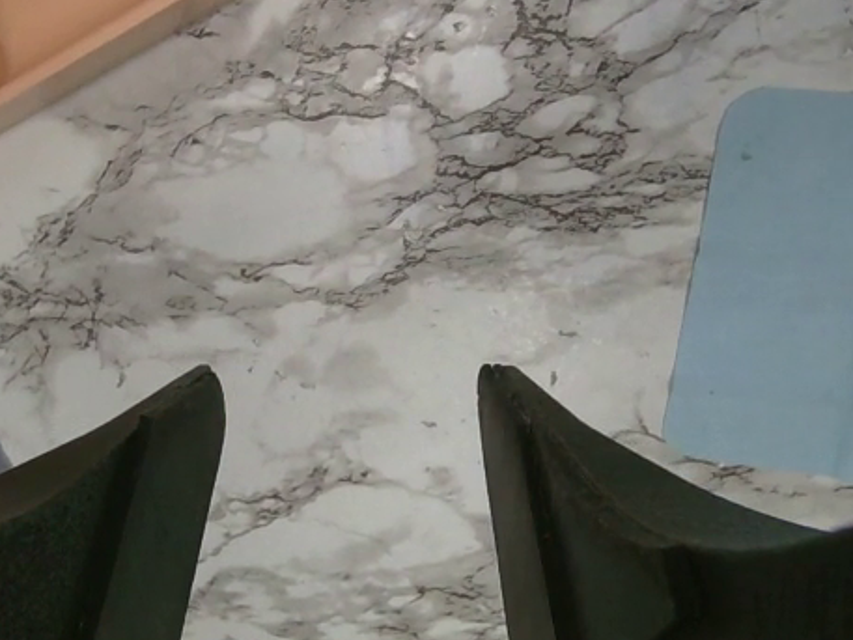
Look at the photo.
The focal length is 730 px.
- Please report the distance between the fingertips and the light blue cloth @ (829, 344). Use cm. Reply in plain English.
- The Euclidean distance from the gripper fingertips to the light blue cloth @ (829, 344) is 19.6 centimetres.
